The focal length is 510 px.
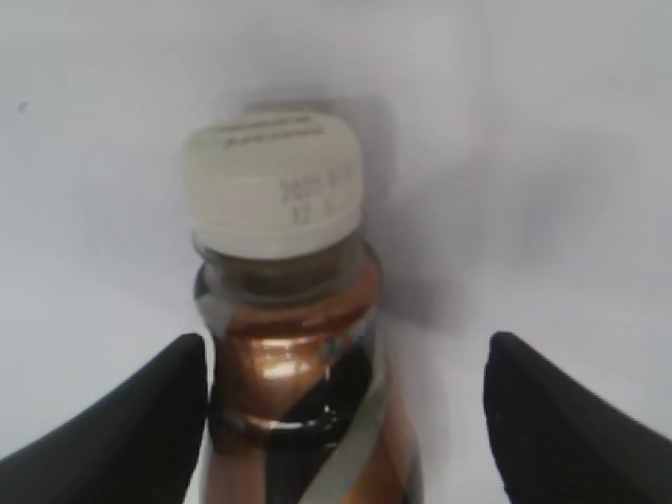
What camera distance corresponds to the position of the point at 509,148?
110 millimetres

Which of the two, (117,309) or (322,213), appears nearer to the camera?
(322,213)

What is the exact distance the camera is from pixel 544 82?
10.2 cm

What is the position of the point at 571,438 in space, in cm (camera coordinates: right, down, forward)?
(3.6, 3.2, 8.1)

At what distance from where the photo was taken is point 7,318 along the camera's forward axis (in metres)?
0.16

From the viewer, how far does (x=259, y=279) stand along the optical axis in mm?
96

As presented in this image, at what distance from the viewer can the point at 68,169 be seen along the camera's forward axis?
127mm

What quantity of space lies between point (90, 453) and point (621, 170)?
110 millimetres

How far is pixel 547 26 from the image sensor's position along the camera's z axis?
96 mm

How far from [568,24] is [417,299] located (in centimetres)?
7.2

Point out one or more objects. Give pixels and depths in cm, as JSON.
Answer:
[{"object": "coffee", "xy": [289, 348], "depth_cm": 9.7}]

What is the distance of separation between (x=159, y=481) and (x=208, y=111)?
7.4cm

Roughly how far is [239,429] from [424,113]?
75mm

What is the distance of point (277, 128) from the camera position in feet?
0.31

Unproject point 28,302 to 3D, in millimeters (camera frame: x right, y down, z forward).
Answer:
(-92, 20, 155)

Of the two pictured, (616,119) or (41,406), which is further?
(41,406)

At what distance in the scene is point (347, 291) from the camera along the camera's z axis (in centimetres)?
10.1

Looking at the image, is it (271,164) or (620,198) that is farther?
(620,198)
